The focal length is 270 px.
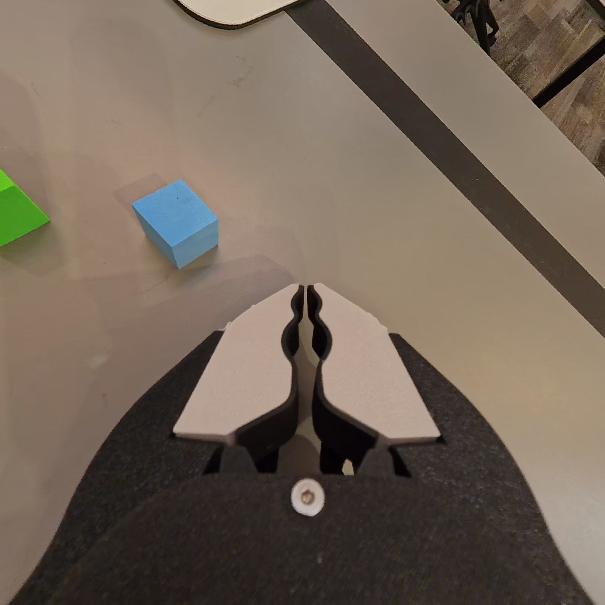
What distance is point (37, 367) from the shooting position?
11.3 cm

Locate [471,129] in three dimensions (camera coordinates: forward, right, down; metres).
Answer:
(0.249, 0.153, -0.157)

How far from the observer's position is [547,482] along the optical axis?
6.68 inches

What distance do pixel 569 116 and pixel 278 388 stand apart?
292.0cm

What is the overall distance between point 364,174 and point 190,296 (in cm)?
14.6

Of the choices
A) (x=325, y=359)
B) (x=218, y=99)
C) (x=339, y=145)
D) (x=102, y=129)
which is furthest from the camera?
(x=339, y=145)

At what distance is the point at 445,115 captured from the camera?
9.59 inches

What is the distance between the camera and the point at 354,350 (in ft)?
0.284

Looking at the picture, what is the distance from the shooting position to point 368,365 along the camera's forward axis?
0.267 ft

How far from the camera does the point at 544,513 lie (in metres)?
0.163

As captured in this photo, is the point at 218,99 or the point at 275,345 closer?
the point at 275,345

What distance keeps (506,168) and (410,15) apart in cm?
17.6

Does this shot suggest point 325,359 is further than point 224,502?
Yes

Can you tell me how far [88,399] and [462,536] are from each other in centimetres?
13.6

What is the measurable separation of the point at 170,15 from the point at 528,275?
12.46 inches

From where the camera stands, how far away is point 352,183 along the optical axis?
0.627 ft

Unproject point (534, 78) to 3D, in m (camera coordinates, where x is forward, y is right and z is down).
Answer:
(1.893, 1.597, -1.535)

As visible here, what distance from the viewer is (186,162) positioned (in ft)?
0.520

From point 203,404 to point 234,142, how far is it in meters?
0.162

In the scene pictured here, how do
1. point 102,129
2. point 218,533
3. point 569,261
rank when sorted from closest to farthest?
1. point 218,533
2. point 102,129
3. point 569,261

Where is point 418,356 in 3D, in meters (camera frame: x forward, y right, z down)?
(0.085, 0.037, 0.017)

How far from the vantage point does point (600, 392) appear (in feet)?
0.677
